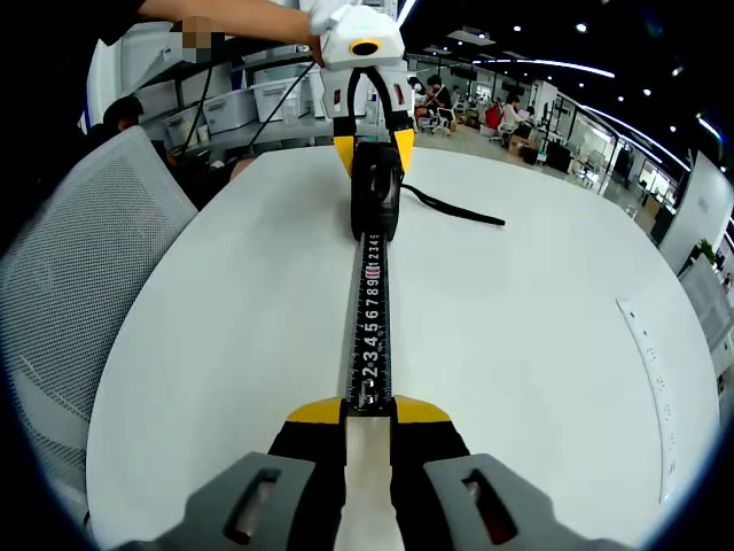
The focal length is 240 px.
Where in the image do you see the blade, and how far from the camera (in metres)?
[369,323], 0.154 metres

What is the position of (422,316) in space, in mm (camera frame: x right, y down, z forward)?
(38, 24, 177)

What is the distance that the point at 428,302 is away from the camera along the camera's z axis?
0.186m

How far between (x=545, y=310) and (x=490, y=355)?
8.4 centimetres

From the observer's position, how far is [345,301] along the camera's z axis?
0.606 feet

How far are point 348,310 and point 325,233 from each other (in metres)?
0.101

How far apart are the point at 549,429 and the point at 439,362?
10.1 cm

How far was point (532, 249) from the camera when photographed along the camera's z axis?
0.242 meters

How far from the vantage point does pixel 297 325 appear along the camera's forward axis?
168mm

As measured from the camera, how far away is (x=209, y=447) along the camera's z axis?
0.100m

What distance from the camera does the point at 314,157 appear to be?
0.418 metres

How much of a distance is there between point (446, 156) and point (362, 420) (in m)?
0.512

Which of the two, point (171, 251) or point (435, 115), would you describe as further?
point (435, 115)

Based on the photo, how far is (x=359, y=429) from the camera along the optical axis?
12.1cm

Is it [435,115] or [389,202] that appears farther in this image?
[435,115]

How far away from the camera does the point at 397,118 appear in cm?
20.6

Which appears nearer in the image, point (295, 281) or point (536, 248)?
point (295, 281)

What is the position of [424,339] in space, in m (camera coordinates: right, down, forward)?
(0.037, 0.038, 0.164)
